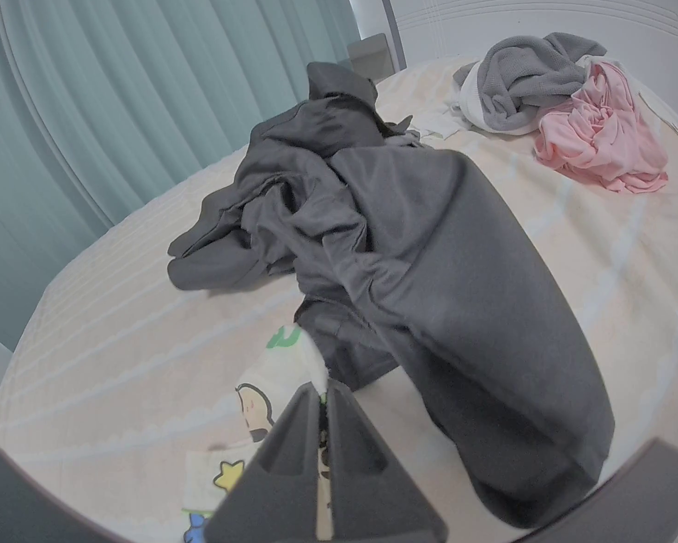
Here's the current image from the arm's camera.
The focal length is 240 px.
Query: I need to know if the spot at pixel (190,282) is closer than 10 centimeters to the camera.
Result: No
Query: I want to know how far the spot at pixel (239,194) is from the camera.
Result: 19.3 centimeters
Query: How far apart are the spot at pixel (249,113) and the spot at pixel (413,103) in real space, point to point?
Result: 90.6 centimeters
